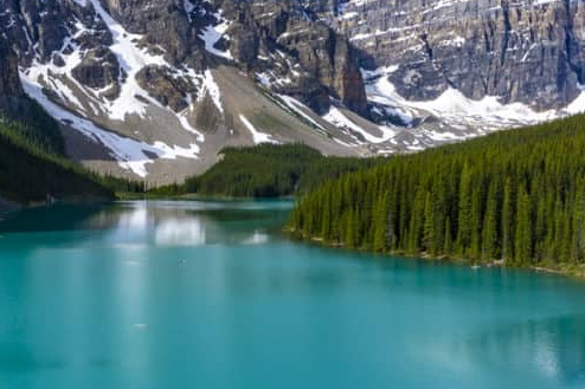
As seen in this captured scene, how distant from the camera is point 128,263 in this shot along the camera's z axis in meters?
73.9

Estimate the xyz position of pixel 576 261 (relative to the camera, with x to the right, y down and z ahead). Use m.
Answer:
(25.97, 6.25, 72.08)

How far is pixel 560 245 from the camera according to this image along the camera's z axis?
73.7 m

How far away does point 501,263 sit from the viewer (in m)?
77.0

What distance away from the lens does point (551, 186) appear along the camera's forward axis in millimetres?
76823

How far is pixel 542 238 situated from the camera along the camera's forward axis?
7619 centimetres

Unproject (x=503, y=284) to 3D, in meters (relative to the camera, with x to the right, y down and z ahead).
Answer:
(17.42, 7.48, 64.57)

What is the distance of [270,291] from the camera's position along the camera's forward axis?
58204mm

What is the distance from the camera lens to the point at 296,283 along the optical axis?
6285 centimetres

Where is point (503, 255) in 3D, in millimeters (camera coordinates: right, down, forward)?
(20963, 6175, 77777)

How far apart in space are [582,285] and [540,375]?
30.7 meters

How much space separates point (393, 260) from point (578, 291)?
2262 cm

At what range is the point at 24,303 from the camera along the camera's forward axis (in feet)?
169

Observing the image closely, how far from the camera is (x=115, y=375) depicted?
1321 inches

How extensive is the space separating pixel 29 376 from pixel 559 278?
49.6 m
